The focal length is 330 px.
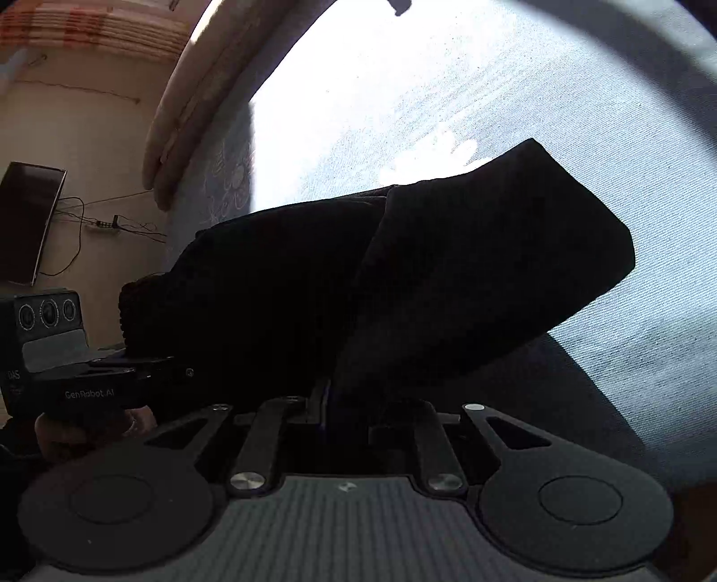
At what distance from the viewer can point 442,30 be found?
27.5cm

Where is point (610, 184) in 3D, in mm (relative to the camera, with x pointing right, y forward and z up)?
(174, 167, 86)

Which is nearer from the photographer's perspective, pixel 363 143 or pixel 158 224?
pixel 363 143

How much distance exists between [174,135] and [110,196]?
93.8 cm

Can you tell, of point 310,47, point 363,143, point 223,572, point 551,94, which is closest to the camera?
point 223,572

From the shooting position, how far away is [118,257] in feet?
4.856

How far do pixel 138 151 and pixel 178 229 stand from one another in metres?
1.313

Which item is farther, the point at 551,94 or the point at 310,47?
the point at 310,47

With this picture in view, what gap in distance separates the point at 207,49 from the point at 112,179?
1.348m

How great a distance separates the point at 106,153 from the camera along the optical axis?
1.517 meters

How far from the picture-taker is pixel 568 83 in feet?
0.595

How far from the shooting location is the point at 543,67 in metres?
0.196

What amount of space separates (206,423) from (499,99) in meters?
0.311

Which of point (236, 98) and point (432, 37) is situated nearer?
point (432, 37)

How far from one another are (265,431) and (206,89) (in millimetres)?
1124

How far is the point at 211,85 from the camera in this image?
0.795 metres

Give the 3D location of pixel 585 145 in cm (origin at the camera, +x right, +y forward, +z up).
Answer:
(16.8, 17.8, 11.9)

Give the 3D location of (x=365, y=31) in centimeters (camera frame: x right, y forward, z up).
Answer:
(1.6, 37.3, 41.9)

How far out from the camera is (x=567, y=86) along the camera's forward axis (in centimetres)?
18.2

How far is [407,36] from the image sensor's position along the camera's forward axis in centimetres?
31.3

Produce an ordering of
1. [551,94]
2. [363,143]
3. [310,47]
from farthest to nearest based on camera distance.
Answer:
[310,47] > [363,143] > [551,94]

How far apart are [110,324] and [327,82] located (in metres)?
1.580

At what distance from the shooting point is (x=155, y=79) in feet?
5.808
